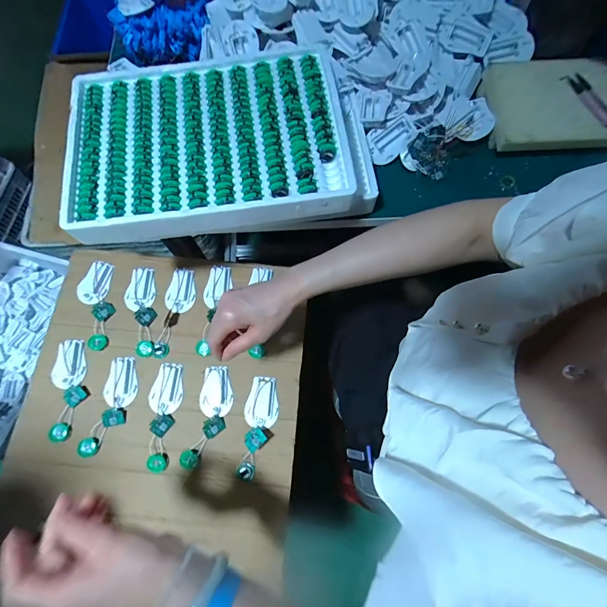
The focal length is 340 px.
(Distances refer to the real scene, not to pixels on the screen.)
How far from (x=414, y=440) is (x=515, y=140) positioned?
44.9 centimetres

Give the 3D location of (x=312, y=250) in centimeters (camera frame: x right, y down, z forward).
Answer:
(2.9, -17.8, 113.3)

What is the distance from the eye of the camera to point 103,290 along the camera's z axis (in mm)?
598

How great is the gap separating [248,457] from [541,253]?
0.467 m

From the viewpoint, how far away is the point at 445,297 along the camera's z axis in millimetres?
364

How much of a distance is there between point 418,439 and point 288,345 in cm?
34.7

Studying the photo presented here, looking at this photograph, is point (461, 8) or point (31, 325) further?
point (31, 325)

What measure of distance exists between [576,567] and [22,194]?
4.495ft

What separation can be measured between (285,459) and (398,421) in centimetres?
31.3

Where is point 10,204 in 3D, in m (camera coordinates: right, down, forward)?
(-0.863, -0.291, 0.995)

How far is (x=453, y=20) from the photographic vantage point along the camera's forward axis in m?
0.467

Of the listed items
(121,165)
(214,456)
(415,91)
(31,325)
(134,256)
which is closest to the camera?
(121,165)

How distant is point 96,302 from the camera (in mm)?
592

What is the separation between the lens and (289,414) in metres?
0.546

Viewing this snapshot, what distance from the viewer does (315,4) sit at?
477 millimetres

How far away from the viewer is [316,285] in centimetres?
40.6

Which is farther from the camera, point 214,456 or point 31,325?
point 31,325

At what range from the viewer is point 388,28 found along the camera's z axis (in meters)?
0.479

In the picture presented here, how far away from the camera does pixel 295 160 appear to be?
0.429 meters

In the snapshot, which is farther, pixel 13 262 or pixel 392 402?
pixel 13 262

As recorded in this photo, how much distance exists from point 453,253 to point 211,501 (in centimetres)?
48.8

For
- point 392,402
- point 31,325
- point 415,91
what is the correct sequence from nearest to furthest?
point 392,402
point 415,91
point 31,325

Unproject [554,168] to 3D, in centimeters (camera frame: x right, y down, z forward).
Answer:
(37.0, -20.0, 49.8)
